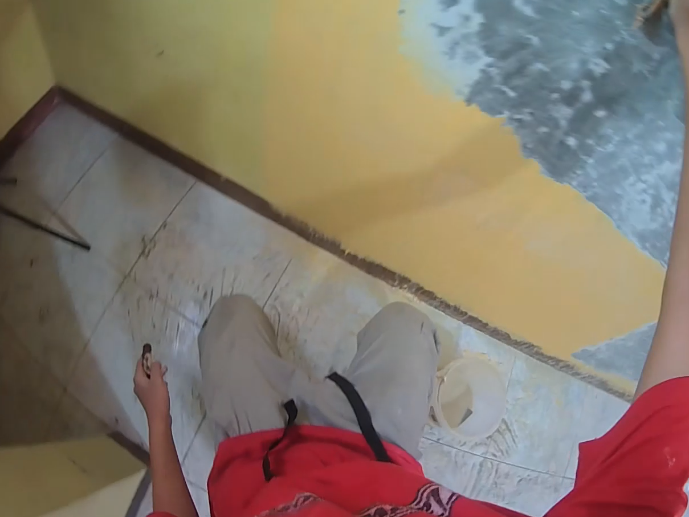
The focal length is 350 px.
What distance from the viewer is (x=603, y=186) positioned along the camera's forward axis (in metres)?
0.423

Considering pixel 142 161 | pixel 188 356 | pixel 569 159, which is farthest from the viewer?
pixel 142 161

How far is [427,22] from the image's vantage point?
36.3 centimetres

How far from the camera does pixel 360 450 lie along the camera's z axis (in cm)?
51.0

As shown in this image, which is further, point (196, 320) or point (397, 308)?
point (196, 320)

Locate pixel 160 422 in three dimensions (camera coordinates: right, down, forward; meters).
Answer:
(-0.309, 0.270, 0.475)

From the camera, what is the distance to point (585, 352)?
2.807 feet

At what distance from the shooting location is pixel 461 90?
16.79 inches

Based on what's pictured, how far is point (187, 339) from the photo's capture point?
85.9cm

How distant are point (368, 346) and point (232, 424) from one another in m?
0.316

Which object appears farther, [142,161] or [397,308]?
[142,161]

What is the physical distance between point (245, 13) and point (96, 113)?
897 mm

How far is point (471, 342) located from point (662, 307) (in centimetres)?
84.8

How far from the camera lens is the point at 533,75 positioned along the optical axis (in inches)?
13.88

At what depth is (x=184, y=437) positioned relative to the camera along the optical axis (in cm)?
75.9

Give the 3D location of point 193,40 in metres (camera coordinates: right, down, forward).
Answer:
(-0.313, -0.429, 0.558)

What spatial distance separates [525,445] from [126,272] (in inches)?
52.65

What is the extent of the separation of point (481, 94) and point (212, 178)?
798mm

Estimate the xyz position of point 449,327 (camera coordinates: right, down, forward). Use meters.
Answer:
(0.320, 0.212, 1.028)

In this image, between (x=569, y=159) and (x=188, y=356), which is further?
(x=188, y=356)

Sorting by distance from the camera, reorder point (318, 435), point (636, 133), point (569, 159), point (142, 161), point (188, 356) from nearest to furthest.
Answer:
1. point (636, 133)
2. point (569, 159)
3. point (318, 435)
4. point (188, 356)
5. point (142, 161)

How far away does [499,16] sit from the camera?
0.311 meters

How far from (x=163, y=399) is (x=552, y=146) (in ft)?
2.412
